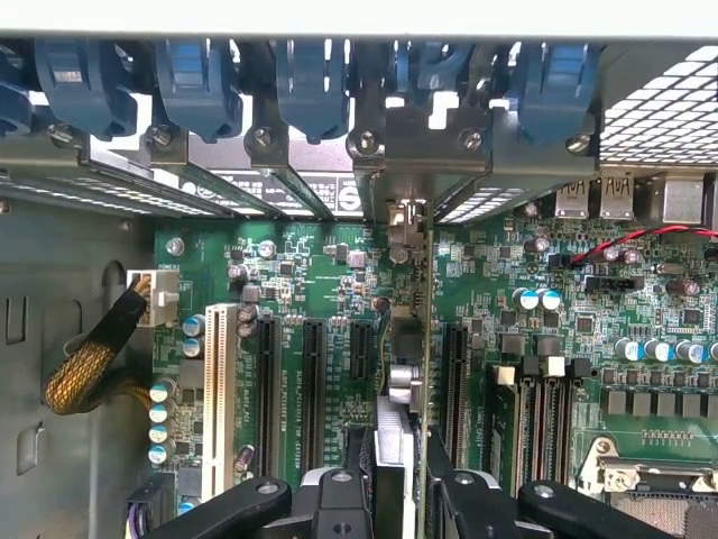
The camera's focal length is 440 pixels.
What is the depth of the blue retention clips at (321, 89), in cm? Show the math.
Actual size ~ 1.2 cm
Edges: (278, 93), (346, 88)
Size in pixels = sqrt((346 - 278)**2 + (93 - 88)**2) = 68 px
Depth = focal length * actual size / size in pixels = 440 * 1.2 / 68 = 7.8 cm
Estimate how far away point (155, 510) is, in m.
0.184
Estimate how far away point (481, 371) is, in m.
0.196
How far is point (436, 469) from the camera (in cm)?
10.5
